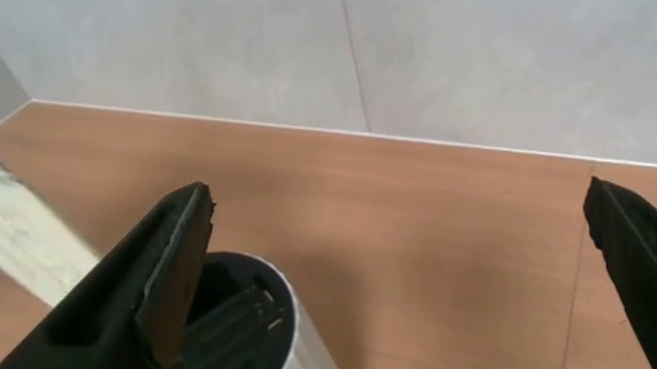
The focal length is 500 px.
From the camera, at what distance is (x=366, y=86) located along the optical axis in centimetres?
73.5

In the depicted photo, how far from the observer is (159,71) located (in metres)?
0.898

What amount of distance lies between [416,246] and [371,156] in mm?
196

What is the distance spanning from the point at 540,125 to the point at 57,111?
947 millimetres

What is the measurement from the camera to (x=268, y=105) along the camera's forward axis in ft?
2.768

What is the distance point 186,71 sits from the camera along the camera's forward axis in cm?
86.8

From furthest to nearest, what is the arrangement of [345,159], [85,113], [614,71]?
[85,113] → [345,159] → [614,71]

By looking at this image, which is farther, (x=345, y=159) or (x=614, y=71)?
(x=345, y=159)

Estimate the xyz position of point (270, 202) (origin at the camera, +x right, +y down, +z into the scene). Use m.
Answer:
(-0.082, 0.025, 0.735)

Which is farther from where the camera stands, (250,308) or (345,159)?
(345,159)

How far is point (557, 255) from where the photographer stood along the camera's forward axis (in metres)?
0.552

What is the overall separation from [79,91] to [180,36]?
34.6cm

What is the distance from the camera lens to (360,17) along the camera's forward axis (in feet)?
2.167

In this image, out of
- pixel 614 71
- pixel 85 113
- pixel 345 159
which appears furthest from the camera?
pixel 85 113

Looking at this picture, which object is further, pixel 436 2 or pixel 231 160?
pixel 231 160

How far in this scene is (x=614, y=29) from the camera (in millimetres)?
540

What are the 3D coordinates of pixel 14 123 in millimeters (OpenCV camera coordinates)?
(-643, -124, 1089)

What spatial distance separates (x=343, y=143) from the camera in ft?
2.602

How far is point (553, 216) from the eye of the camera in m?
0.596

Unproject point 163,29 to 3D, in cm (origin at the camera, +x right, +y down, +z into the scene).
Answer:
(-25.6, -24.2, 82.0)

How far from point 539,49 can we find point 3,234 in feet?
1.842

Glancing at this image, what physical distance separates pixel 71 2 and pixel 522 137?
74.9cm

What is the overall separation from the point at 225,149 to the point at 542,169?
50.0 centimetres
